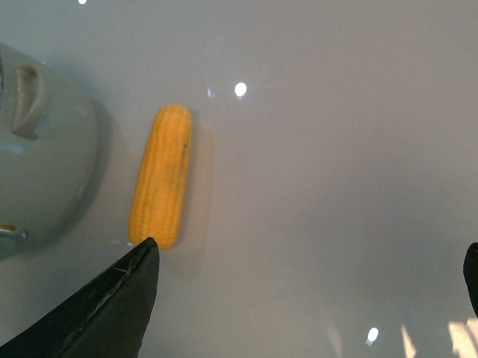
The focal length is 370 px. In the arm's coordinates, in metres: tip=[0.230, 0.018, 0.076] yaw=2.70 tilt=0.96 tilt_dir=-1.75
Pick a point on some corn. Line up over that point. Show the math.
Corn: pixel (162, 176)
Where the gripper would land: (388, 302)
Error right in the picture ≈ -0.207 m
Error up in the picture ≈ 0.120 m
Picture right, in the arm's axes = (cos(yaw), sin(yaw)) = (cos(2.70), sin(2.70)) = (-0.904, 0.427)
Picture up, in the arm's axes = (-sin(yaw), cos(yaw)) = (-0.427, -0.904)
Move = error right × picture right + error up × picture up = -0.207 × (-0.904, 0.427) + 0.120 × (-0.427, -0.904) = (0.136, -0.197) m
New position = tip + move = (0.230, 0.018) + (0.136, -0.197) = (0.366, -0.179) m
Length of the move = √(0.136² + (-0.197)²) = 0.239 m
Lined up before moving (within 0.02 m)? 0.239 ≥ 0.02, so no
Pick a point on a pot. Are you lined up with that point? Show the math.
Pot: pixel (57, 157)
Where the gripper would land: (388, 302)
Error right in the picture ≈ -0.317 m
Error up in the picture ≈ 0.139 m
Picture right, in the arm's axes = (cos(yaw), sin(yaw)) = (cos(2.70), sin(2.70)) = (-0.904, 0.427)
Picture up, in the arm's axes = (-sin(yaw), cos(yaw)) = (-0.427, -0.904)
Move = error right × picture right + error up × picture up = -0.317 × (-0.904, 0.427) + 0.139 × (-0.427, -0.904) = (0.227, -0.261) m
New position = tip + move = (0.230, 0.018) + (0.227, -0.261) = (0.457, -0.243) m
Length of the move = √(0.227² + (-0.261)²) = 0.346 m
Lined up (within 0.02 m)? 0.346 ≥ 0.02, so no
